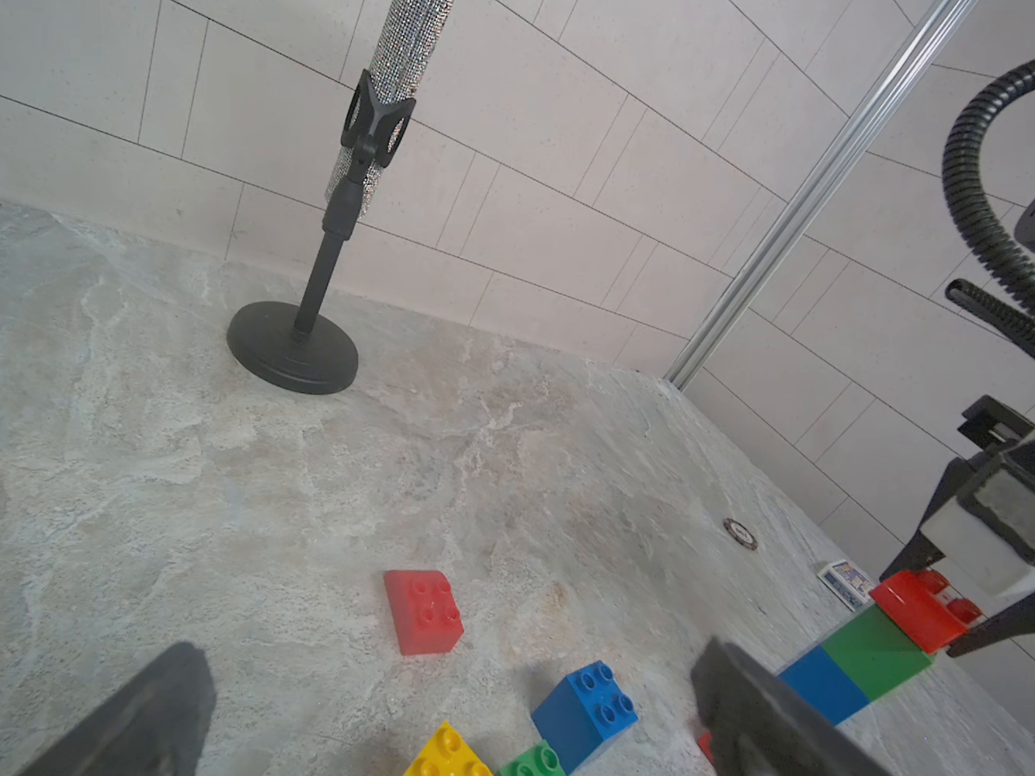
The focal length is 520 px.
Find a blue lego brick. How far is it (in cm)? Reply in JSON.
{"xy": [584, 713], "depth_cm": 25.7}
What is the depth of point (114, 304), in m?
0.382
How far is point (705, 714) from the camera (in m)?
0.094
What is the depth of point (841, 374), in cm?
74.7
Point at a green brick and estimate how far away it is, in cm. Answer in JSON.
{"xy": [869, 648], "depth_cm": 30.6}
